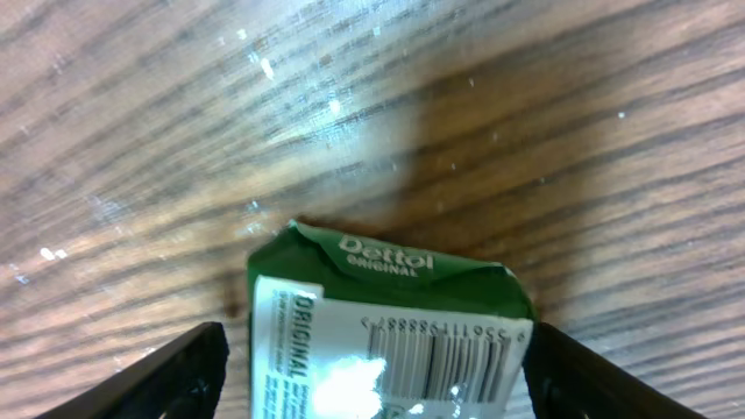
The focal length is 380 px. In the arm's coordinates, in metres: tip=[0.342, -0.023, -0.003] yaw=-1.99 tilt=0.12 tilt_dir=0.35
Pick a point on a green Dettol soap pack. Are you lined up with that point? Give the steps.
Green Dettol soap pack: pixel (390, 332)
Spot straight below the gripper: (368, 346)
Error right in the picture ≈ 0.005 m
Error up in the picture ≈ 0.018 m
Picture right, in the arm's axes = (cos(yaw), sin(yaw)) = (cos(-1.99), sin(-1.99)) = (-0.407, -0.913)
Picture up, in the arm's axes = (-sin(yaw), cos(yaw)) = (0.913, -0.407)
Move = error right × picture right + error up × picture up = 0.005 × (-0.407, -0.913) + 0.018 × (0.913, -0.407) = (0.014, -0.012) m
Goal = tip + move = (0.342, -0.023) + (0.014, -0.012) = (0.356, -0.035) m
Length of the move = √(0.014² + (-0.012)²) = 0.018 m
Lined up (within 0.02 m)? 0.018 < 0.02, so yes
